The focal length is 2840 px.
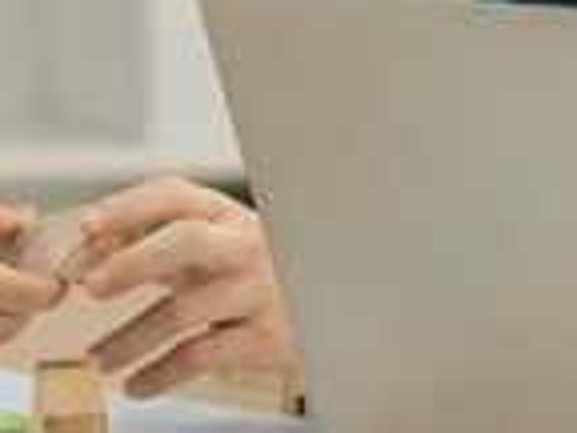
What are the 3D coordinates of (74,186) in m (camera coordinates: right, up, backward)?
(-0.21, 0.03, -2.81)

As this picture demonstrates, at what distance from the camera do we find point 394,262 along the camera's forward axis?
1055mm

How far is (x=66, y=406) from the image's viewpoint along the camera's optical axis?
101cm

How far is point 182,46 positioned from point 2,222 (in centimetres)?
134

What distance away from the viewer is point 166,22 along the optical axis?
257 cm

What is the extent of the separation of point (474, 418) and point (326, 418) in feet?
0.27

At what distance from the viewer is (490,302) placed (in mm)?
1022

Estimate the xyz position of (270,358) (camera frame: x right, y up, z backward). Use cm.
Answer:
(-1, -7, -131)

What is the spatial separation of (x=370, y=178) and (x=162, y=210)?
242mm

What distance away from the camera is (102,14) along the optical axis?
2.67 metres

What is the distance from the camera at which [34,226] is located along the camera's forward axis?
128 centimetres

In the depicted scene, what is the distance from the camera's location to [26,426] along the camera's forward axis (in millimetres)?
1291

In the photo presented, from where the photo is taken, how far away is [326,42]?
105 centimetres

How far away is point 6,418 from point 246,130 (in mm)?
270

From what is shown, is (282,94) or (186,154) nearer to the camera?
(282,94)

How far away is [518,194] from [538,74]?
0.15ft

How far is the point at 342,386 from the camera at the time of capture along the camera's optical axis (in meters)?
1.11

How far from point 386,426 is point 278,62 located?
148mm

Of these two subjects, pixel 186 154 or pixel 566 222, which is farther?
pixel 186 154

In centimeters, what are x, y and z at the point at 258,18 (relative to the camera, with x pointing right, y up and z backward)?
(-1, 7, -107)
